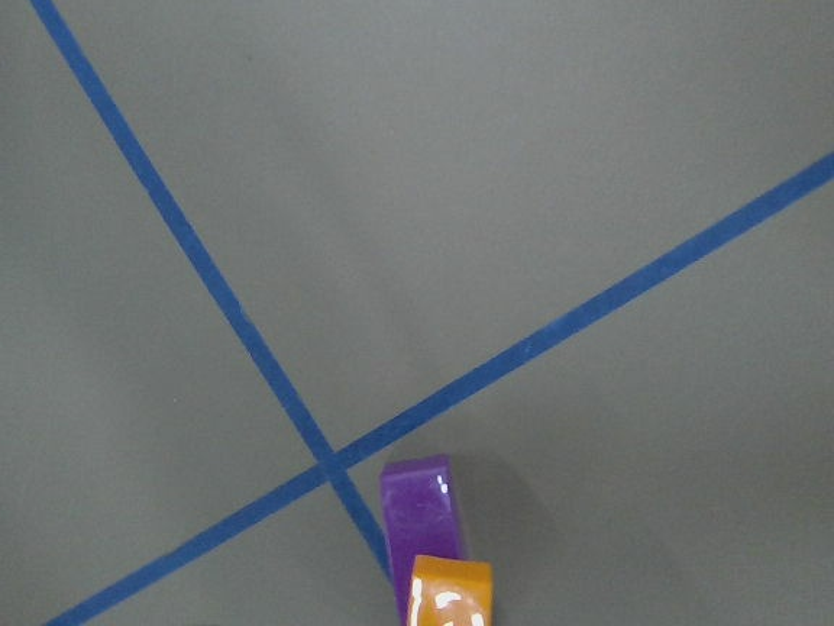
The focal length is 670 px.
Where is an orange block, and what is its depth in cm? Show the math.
Location: (452, 590)
Opposite edges: (411, 590), (491, 590)
Size in pixels = 491 - 411 = 80 px
Actual size: about 2.9 cm
Distance from the camera = focal length * actual size / size in pixels = 670 * 2.9 / 80 = 24.3 cm
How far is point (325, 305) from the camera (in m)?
0.32
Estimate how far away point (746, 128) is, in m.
0.29
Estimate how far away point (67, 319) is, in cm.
33.9
